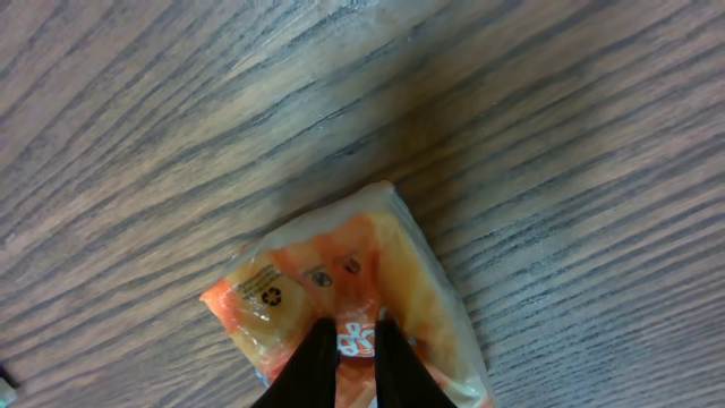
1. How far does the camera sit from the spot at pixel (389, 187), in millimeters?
Roughly 94 mm from the viewpoint.
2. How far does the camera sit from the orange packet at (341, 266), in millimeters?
Roughly 88 mm from the viewpoint.
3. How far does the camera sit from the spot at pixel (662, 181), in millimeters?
Roughly 88 mm from the viewpoint.
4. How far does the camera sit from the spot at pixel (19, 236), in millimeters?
Roughly 114 mm from the viewpoint.
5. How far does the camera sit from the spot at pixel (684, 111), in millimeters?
Roughly 82 mm from the viewpoint.
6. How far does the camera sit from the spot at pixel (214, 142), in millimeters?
Roughly 97 mm from the viewpoint.
